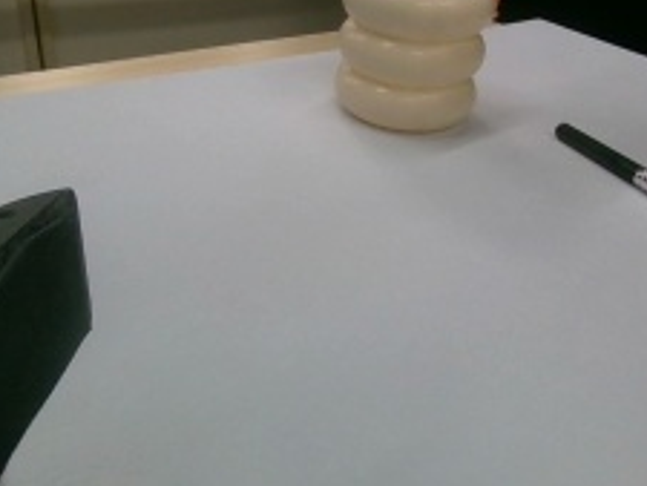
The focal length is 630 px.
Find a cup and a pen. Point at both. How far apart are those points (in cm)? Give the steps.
Cup: at (424, 10), depth ≈ 38.8 cm
Pen: at (608, 159), depth ≈ 40.6 cm
Difference across the image ≈ 15.4 cm
Depth difference = 40.6 - 38.8 = 1.8 cm
Distance = √(difference across the image² + depth difference²) = √(15.4² + 1.8²) = 15.5 cm
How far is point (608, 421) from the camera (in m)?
0.231
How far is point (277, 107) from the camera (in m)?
0.456
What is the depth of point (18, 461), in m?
0.199
